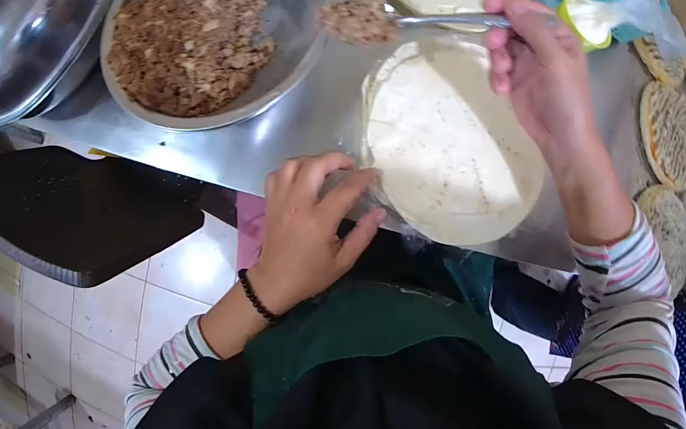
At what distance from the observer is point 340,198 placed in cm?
27.2

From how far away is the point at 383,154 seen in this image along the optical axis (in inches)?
12.06

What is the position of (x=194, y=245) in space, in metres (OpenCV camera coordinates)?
(-0.448, 0.099, 1.023)

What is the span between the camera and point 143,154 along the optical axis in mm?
346

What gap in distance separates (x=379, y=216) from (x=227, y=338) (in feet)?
0.552

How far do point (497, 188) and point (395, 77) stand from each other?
5.53 inches

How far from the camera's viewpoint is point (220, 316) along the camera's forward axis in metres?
0.302

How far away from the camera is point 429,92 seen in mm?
310

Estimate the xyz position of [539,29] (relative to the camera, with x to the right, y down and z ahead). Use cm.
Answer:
(13.0, -12.3, 19.1)

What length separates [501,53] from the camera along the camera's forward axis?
0.216 metres

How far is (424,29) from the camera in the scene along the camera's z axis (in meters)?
0.326

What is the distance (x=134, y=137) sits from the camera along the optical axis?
1.133 feet

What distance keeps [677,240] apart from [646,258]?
34.8 centimetres

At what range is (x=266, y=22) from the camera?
0.294 meters

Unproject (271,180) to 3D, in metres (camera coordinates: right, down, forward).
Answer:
(-0.059, -0.027, 0.289)
